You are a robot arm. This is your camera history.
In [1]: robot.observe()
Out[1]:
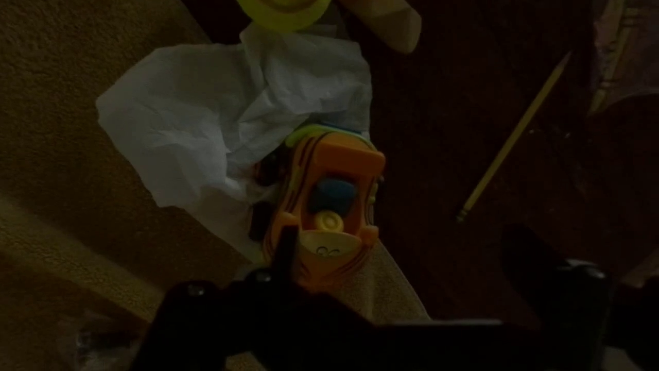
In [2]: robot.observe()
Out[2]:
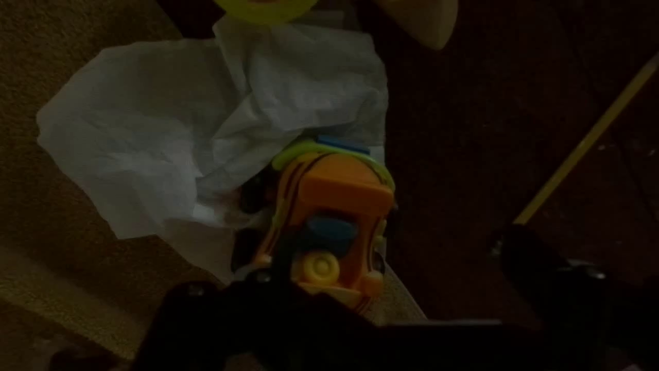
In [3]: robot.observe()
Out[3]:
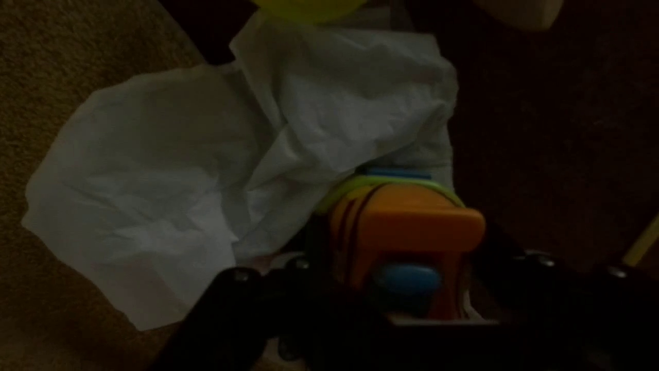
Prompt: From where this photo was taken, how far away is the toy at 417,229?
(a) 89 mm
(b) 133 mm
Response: b

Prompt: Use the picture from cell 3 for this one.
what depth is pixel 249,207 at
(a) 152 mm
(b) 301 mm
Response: a

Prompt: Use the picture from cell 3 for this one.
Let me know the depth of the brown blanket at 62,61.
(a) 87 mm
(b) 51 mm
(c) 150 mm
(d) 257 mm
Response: c

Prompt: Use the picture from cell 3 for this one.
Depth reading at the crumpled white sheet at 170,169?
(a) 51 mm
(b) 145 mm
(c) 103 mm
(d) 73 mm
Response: b

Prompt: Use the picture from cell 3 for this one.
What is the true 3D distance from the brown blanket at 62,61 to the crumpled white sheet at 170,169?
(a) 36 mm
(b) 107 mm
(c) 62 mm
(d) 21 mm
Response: c

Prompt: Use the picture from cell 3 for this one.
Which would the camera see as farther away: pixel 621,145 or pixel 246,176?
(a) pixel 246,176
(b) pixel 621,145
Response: b

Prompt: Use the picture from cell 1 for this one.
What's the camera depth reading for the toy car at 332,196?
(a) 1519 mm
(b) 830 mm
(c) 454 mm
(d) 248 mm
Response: d

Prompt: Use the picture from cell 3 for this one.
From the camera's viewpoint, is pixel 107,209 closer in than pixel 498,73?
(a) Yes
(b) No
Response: a

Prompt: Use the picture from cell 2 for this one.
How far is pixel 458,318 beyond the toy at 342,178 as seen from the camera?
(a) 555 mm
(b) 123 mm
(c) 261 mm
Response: b

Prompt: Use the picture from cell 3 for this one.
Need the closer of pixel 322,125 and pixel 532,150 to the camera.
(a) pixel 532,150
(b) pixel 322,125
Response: b

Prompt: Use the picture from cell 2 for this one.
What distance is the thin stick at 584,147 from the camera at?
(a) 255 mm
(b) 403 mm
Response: a

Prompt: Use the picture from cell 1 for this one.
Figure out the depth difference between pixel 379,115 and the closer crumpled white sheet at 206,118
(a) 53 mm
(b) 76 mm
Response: a

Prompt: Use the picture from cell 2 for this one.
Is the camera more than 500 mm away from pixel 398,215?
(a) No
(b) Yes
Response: a

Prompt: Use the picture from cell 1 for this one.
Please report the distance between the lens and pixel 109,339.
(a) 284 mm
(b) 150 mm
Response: a

